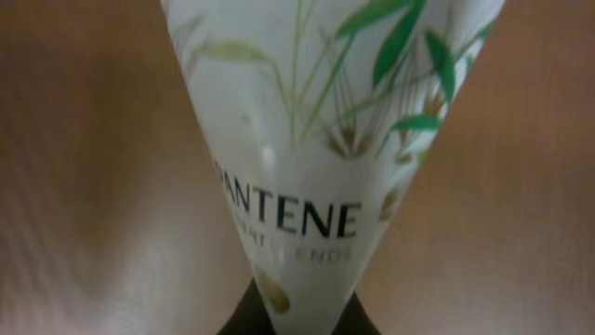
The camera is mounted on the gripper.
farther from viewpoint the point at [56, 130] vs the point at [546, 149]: point at [56, 130]
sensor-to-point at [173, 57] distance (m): 0.270
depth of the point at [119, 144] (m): 0.288
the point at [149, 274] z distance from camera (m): 0.279
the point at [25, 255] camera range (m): 0.326
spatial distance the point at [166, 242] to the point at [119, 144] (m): 0.105
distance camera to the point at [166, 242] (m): 0.273
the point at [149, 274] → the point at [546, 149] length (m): 0.328
